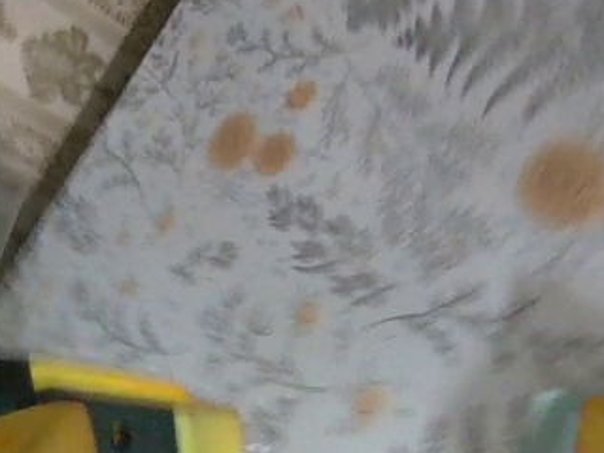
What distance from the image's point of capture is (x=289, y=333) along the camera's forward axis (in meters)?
0.380

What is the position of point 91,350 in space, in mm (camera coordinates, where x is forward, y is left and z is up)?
(473, 131, -76)

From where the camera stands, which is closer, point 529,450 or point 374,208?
point 529,450

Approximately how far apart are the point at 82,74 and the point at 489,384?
0.446 m

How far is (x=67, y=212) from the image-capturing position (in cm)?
55.0

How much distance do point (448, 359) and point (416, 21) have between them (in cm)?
18.9

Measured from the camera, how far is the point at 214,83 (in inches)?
19.48

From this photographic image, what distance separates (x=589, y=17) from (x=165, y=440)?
26.3 cm

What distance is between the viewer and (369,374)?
343 millimetres

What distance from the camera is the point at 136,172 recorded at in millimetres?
513

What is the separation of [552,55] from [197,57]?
266 mm

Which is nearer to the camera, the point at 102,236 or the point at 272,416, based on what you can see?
the point at 272,416

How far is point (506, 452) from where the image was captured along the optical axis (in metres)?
0.292

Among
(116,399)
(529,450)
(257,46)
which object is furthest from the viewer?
(257,46)

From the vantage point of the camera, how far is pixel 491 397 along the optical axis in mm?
304

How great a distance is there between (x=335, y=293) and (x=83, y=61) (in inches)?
13.95

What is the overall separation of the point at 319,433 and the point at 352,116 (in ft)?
0.550

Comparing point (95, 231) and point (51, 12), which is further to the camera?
point (51, 12)

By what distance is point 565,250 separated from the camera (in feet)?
1.000

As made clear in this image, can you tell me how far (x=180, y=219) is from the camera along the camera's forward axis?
0.466 metres

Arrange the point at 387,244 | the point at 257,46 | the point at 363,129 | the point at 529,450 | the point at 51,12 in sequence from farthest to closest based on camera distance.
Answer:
the point at 51,12 → the point at 257,46 → the point at 363,129 → the point at 387,244 → the point at 529,450

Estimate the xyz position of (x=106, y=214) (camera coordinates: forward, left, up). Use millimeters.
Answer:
(516, 135, 9)

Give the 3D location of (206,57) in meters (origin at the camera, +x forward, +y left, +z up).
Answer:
(0.512, 0.067, 0.119)
